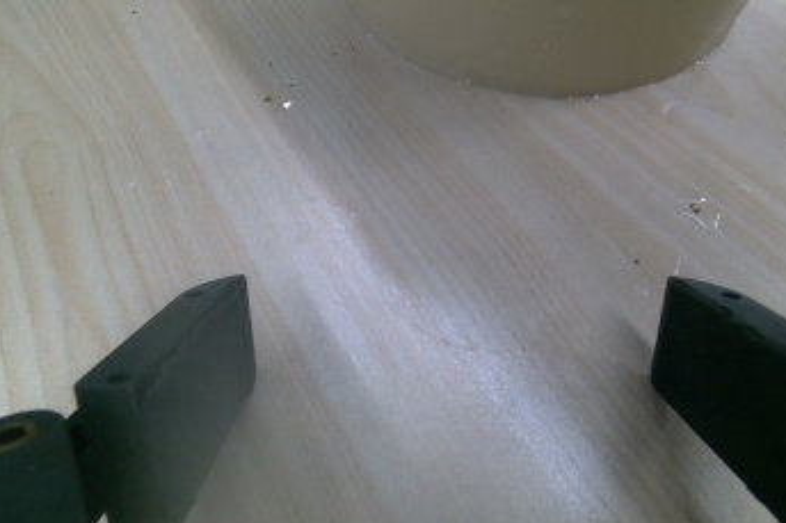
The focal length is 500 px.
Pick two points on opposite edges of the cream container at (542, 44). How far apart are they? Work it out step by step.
Physical size ~ 9.5 cm
Edges: (391, 49), (714, 49)
Size in pixels = 714 - 391 = 323 px
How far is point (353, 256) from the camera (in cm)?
11.6
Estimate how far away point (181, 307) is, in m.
0.071
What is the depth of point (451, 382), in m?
0.102
